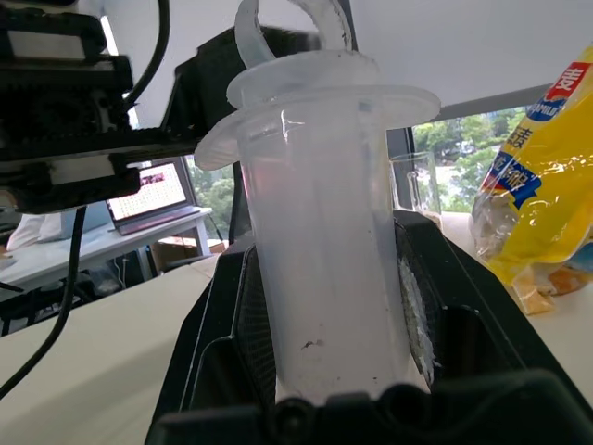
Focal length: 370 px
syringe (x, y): (319, 232)
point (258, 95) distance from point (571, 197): 25.0cm
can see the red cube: no
